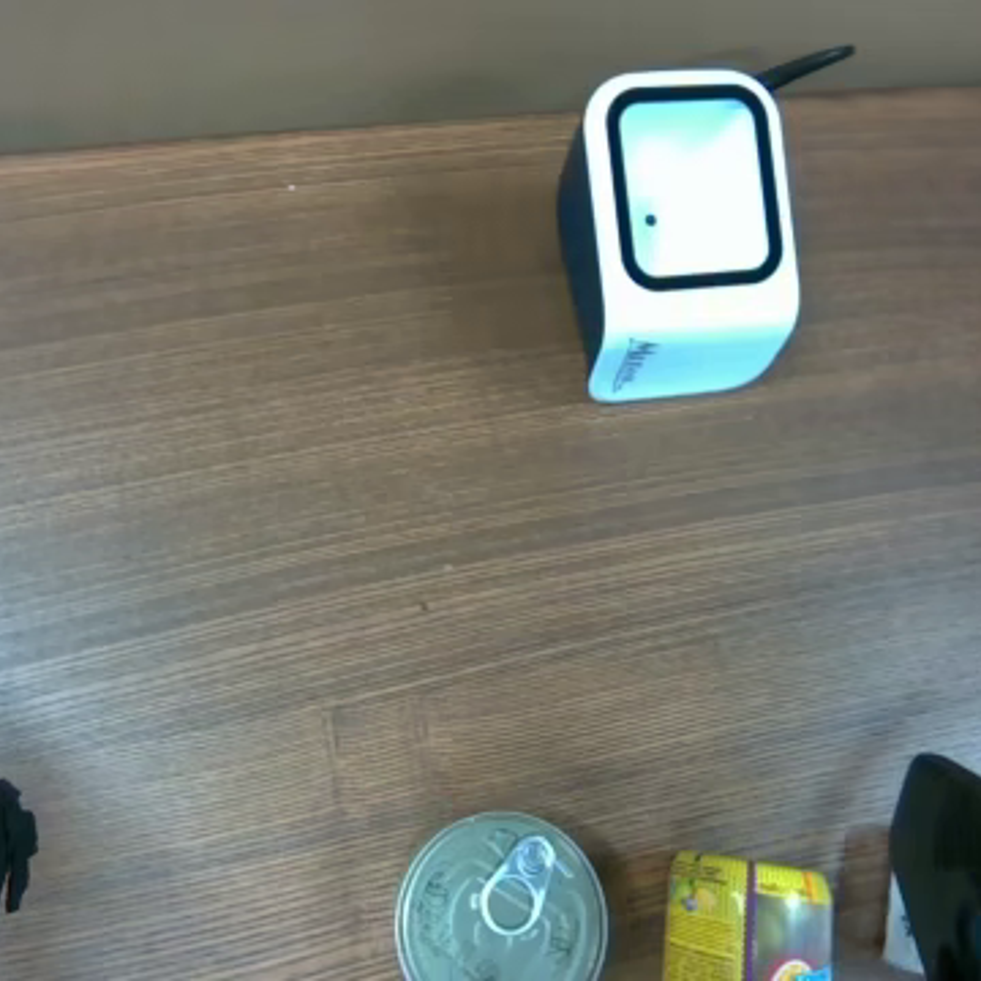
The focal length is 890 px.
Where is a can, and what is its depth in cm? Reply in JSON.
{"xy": [502, 916], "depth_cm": 31.1}
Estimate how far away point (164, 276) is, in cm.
41.1
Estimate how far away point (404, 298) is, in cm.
42.2
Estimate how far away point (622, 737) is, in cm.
36.9
